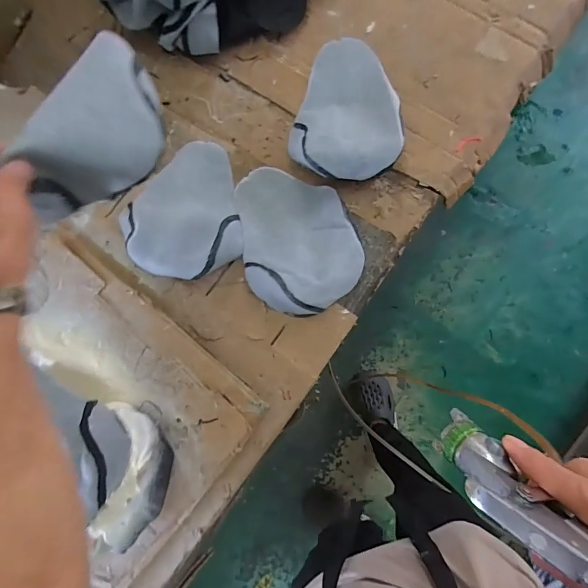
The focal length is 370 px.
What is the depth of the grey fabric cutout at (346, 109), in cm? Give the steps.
Edge pixels: (348, 37), (348, 180)
True span ≈ 25.9 cm
Span in the image = 180 - 37 = 143 px
Depth = focal length × true span / span in the image = 370 × 25.9 / 143 = 67.0 cm
